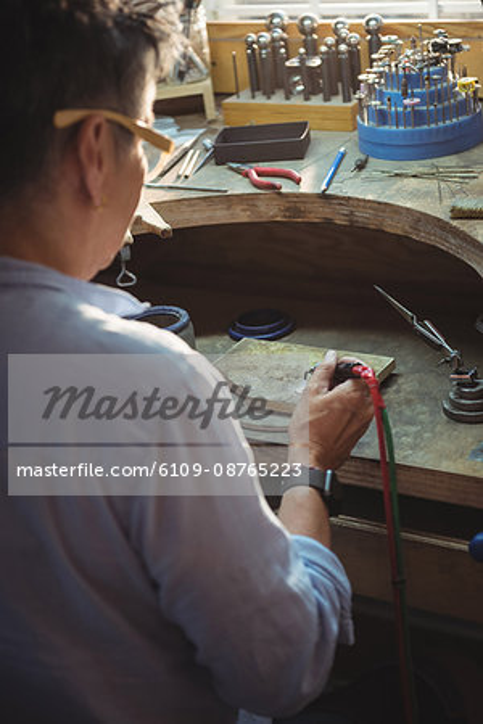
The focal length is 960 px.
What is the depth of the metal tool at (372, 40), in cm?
234.2
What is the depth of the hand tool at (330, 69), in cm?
236.9
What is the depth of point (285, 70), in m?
2.441
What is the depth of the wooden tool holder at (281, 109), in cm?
241.0
